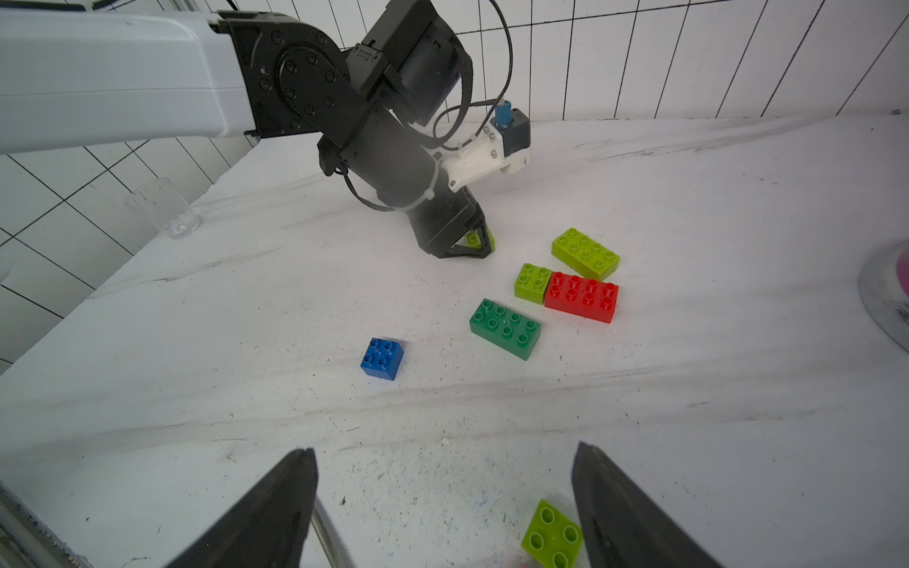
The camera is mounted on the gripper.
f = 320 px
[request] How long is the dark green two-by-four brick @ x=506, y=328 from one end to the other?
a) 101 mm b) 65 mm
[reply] b) 65 mm
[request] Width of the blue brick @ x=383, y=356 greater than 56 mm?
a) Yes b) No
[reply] b) No
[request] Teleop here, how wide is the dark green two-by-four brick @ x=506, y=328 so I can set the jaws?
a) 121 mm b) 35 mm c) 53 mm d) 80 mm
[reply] b) 35 mm
